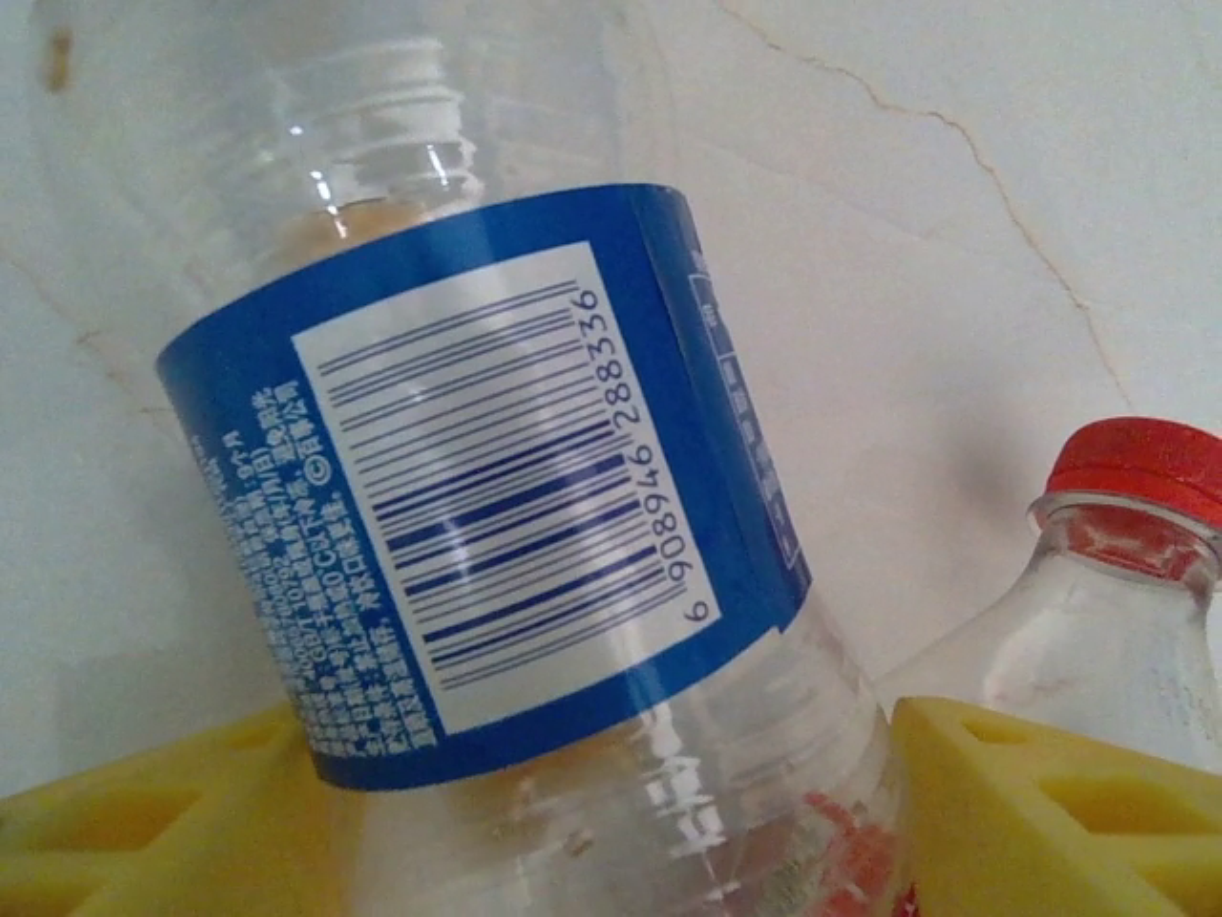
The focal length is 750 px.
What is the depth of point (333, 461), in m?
0.062
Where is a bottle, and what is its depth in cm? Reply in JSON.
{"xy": [447, 363], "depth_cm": 6.1}
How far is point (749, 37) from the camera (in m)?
0.140
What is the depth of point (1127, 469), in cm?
12.2
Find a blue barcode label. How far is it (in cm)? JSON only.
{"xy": [478, 440], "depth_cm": 6.1}
